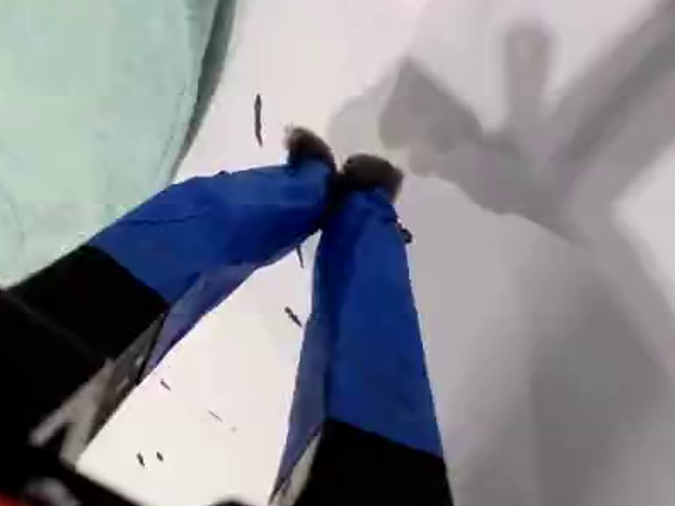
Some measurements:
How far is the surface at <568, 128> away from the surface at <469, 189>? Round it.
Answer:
1 inch
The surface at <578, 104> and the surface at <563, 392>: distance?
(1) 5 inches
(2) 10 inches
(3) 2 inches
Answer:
3
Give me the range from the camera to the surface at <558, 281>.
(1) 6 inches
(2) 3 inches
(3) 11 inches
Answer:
1
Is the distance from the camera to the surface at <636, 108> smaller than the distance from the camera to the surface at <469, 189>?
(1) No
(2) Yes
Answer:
2
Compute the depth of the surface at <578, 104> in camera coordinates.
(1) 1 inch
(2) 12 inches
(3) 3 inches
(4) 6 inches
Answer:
4
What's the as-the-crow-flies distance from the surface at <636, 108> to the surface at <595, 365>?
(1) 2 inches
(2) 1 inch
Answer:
1
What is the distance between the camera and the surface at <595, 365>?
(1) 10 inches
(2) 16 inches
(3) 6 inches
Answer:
3
